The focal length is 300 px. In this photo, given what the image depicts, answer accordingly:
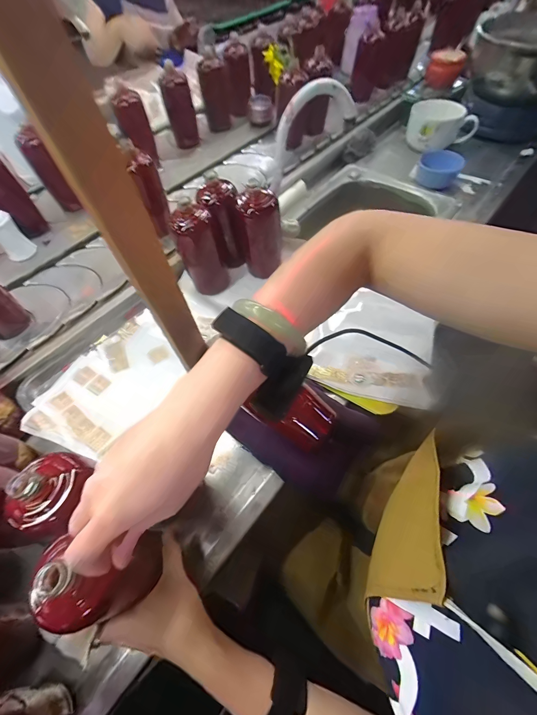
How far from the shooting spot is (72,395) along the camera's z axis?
52.8 centimetres

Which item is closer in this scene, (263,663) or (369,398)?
(263,663)

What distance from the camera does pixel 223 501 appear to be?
1.440ft

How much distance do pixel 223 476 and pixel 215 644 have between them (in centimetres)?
18.8

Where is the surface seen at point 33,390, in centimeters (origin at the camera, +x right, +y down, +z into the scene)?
(-41.7, 5.9, 52.7)

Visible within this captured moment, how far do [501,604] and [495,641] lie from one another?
0.066 ft

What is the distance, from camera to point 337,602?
16.70 inches

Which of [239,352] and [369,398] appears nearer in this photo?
[239,352]

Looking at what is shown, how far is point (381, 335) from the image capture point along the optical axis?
1.864ft

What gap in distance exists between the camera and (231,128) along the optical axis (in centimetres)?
99.0

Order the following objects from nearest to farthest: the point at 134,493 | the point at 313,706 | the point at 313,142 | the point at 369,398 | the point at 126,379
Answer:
the point at 134,493
the point at 313,706
the point at 369,398
the point at 126,379
the point at 313,142

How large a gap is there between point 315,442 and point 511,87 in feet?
4.168

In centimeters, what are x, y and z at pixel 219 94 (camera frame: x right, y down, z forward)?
(-15.2, -81.8, 92.2)

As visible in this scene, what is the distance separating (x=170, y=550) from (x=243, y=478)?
135 mm

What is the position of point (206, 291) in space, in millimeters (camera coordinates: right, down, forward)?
(-135, -144, 643)

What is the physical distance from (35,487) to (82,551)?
0.125 m

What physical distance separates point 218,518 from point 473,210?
0.976 m

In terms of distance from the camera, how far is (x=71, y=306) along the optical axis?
24.52 inches

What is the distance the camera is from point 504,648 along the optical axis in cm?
16.4

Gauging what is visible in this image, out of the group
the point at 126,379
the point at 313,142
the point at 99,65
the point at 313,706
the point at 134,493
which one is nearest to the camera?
the point at 134,493

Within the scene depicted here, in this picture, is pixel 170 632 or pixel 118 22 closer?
pixel 170 632

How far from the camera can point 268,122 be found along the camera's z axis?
0.941 m

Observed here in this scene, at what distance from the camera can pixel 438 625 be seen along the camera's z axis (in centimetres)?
20.8
